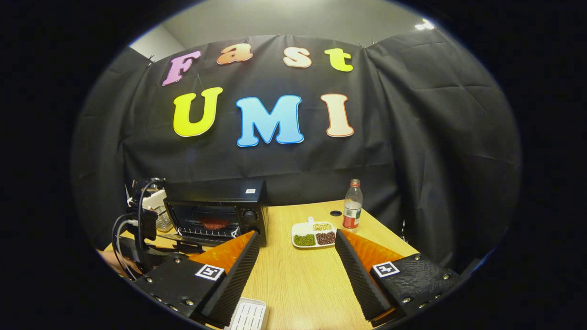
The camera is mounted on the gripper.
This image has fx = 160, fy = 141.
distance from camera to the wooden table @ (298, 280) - 26.1 centimeters
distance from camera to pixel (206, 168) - 72.2 centimeters
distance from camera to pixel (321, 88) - 74.4 centimeters
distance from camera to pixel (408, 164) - 67.6 centimeters
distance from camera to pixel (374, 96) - 78.2 centimeters
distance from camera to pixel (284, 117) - 73.6 centimeters
